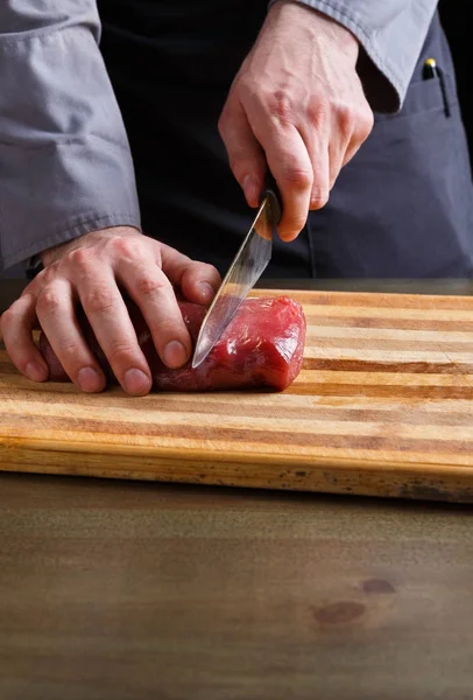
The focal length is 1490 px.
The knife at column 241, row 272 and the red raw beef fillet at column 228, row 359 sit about 80 mm from each other.
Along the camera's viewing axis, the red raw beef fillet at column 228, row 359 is 976 mm out.
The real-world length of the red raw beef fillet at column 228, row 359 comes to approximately 170 mm.
